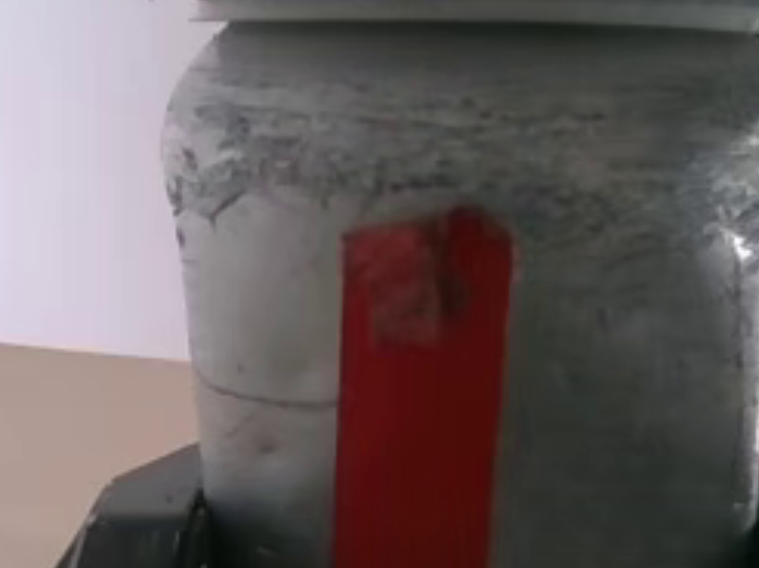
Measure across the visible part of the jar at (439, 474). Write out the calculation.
Actual size ≈ 3.5 cm
Endpoints: (206, 482), (758, 464)
Size in the image = sqrt((758 - 206)^2 + (482 - 464)^2) = 552 px
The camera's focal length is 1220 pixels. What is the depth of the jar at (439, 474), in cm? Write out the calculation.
Distance = focal length * actual size / size in the image = 1220 * 3.5 / 552 = 7.7 cm
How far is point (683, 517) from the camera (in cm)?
7.3
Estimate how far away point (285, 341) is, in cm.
7.2
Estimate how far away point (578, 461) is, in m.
0.071
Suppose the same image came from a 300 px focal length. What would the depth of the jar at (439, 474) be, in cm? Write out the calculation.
Distance = focal length * actual size / size in the image = 300 * 3.5 / 552 = 1.9 cm
